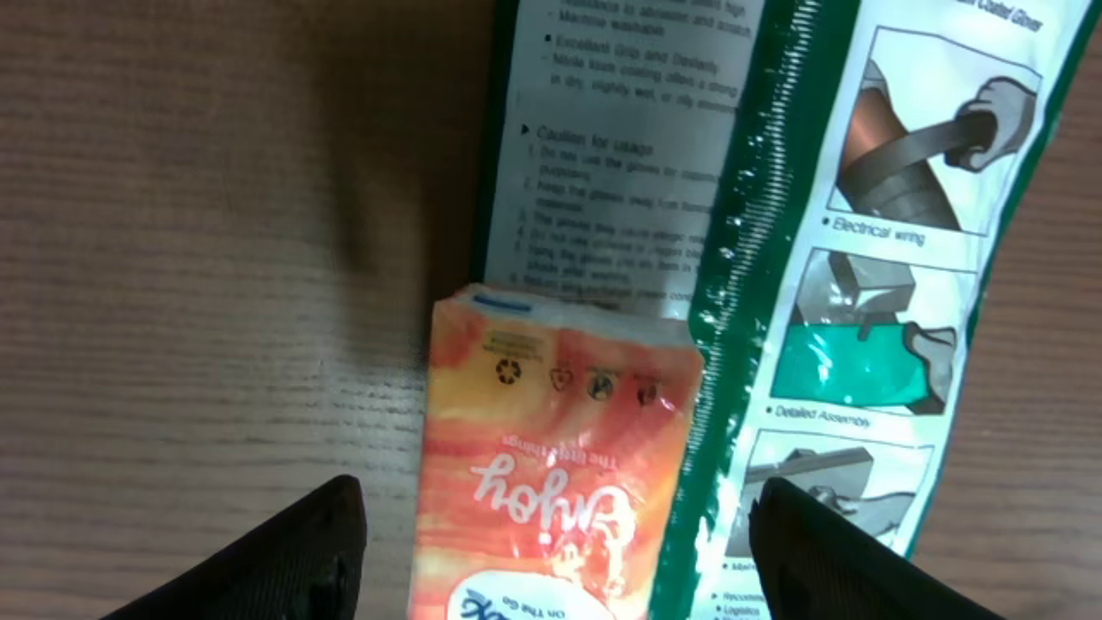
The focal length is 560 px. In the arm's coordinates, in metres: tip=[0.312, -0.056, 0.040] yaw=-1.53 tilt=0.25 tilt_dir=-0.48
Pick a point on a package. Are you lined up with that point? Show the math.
Package: at (563, 381)
Going straight down, the gripper lands at: (542, 478)
Error right in the picture ≈ 0.004 m
Error up in the picture ≈ 0.019 m
Picture right, in the arm's axes = (cos(yaw), sin(yaw)) = (cos(-1.53), sin(-1.53)) = (0.041, -0.999)
Picture up, in the arm's axes = (-sin(yaw), cos(yaw)) = (0.999, 0.041)
Move = error right · picture right + error up · picture up = 0.004 · (0.041, -0.999) + 0.019 · (0.999, 0.041) = (0.019, -0.003) m
Target = tip + move = (0.312, -0.056) + (0.019, -0.003) = (0.331, -0.059) m
Distance to move = √(0.019² + (-0.003)²) = 0.019 m
Lined up (within 0.02 m)? 0.019 < 0.02, so yes
